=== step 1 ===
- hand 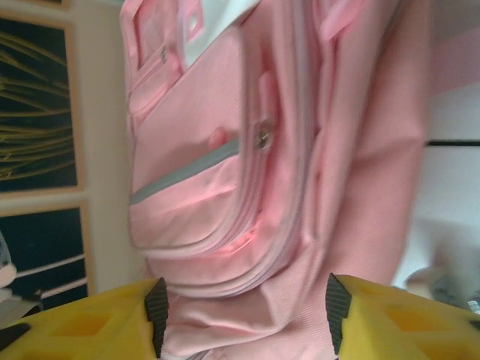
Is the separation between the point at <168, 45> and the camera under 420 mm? Yes.
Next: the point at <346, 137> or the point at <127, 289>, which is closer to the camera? The point at <127, 289>.
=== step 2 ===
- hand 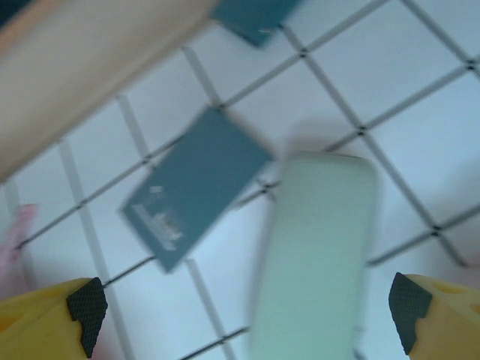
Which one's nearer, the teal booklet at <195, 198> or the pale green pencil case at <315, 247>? The pale green pencil case.
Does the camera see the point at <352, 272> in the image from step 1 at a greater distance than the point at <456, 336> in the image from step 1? Yes.
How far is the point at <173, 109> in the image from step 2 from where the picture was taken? 333 mm.
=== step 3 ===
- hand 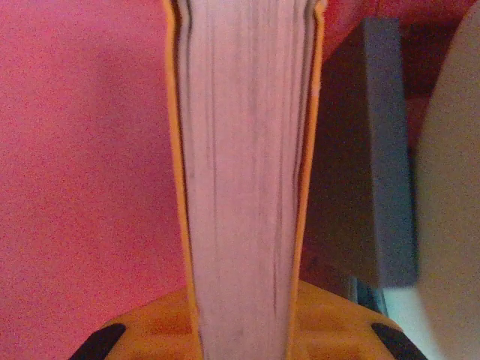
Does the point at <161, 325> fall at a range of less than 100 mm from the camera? Yes.
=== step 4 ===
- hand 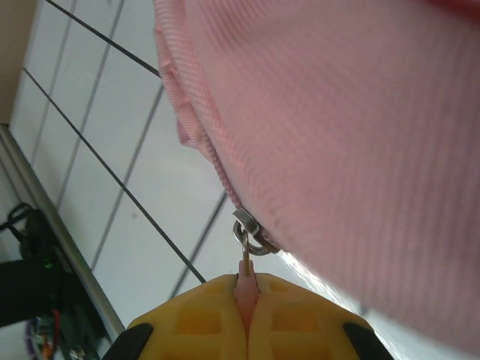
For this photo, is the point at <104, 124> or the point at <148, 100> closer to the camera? The point at <148, 100>.
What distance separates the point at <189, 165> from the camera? 210 mm.
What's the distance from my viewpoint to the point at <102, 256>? 278 mm.
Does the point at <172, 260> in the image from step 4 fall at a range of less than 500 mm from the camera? Yes.
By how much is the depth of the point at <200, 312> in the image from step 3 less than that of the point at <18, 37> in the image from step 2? 232 mm.
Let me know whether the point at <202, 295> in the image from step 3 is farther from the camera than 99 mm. No.
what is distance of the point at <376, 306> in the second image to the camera 231 mm.
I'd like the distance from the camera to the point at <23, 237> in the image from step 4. 371 mm.
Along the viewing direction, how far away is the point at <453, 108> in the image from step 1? 166 mm.
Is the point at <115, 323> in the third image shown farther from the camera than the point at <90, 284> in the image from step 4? No.
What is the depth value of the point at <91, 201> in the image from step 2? 344 mm.
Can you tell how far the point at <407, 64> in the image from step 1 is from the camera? 135 mm.
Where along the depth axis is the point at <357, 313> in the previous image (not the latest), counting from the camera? 65 mm.
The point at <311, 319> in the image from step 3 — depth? 68 mm.
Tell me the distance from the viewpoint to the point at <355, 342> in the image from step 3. 57 mm.
